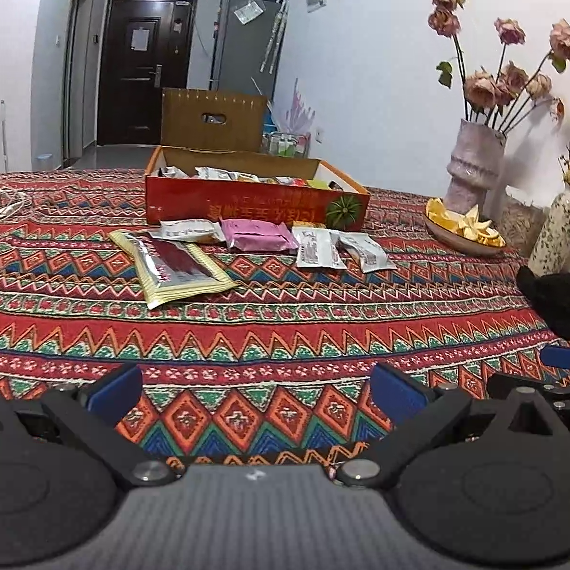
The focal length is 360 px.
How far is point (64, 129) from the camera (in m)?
3.100
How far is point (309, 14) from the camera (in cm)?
199.6
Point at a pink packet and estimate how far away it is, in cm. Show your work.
Pixel: (258, 236)
Edges: (224, 234), (294, 237)
Size in pixels = √((294 - 224)² + (237 - 234)²) = 70 px
True size ≈ 9.1 cm
Depth = focal length × true size / size in pixels = 360 × 9.1 / 70 = 46.8 cm
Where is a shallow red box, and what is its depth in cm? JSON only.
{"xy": [255, 205], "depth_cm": 49.0}
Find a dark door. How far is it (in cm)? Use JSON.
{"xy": [145, 63], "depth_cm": 388.2}
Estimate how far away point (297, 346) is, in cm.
30.4
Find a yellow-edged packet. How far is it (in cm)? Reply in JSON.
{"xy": [176, 267], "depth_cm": 36.6}
